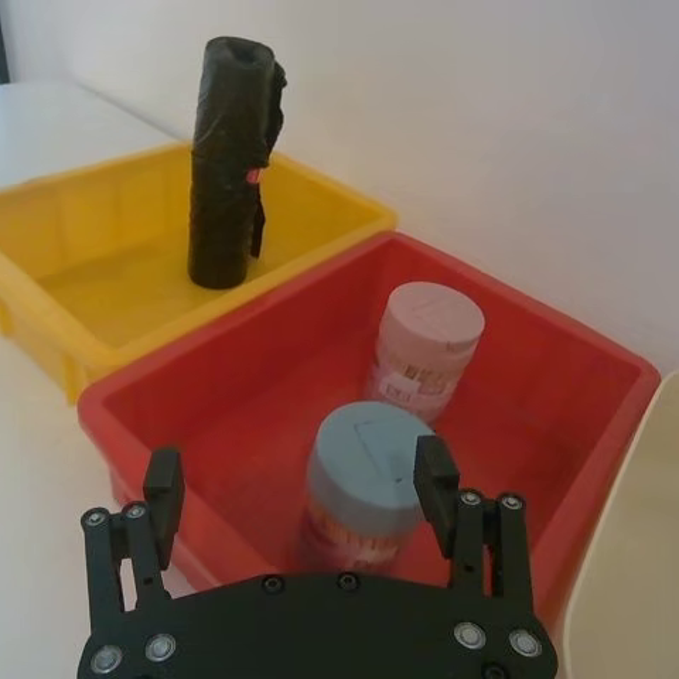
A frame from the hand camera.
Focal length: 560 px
check: width of the garbage bag seen at <231, 156> < 27 mm? Write 1 for yes and 0 for no.
0
Measure the garbage bag seen at <231, 156> for me, longest side.
161 mm
Checking: how far is the garbage bag seen at <231, 156> from my camera right now?
338 mm
